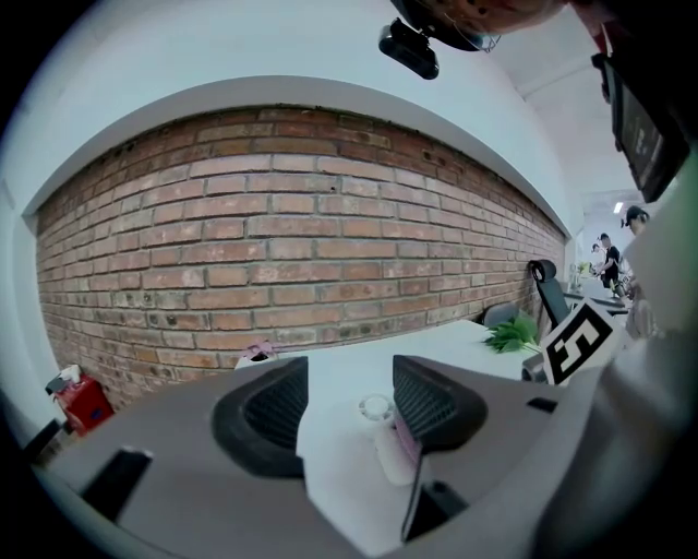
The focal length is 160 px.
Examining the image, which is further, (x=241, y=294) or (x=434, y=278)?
(x=434, y=278)

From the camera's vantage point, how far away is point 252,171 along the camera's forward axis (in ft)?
1.131

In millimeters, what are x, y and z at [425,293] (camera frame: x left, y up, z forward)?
(-256, -53, 522)

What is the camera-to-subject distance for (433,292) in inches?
20.95

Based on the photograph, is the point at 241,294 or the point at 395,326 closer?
the point at 241,294

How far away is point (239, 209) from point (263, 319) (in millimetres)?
289

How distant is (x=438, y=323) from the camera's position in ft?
1.812

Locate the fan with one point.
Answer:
(383, 433)

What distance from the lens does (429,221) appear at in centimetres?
50.3

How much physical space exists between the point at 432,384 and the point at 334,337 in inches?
16.28

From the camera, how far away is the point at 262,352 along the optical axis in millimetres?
294

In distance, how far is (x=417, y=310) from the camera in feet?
1.700

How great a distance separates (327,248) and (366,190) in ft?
0.670

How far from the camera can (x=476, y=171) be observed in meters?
0.562

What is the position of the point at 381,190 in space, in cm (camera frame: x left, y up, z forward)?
(-9.2, 25.8, 44.6)

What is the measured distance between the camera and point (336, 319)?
17.45 inches

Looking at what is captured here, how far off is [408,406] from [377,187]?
1.649ft

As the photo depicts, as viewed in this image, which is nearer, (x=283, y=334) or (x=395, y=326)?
(x=283, y=334)
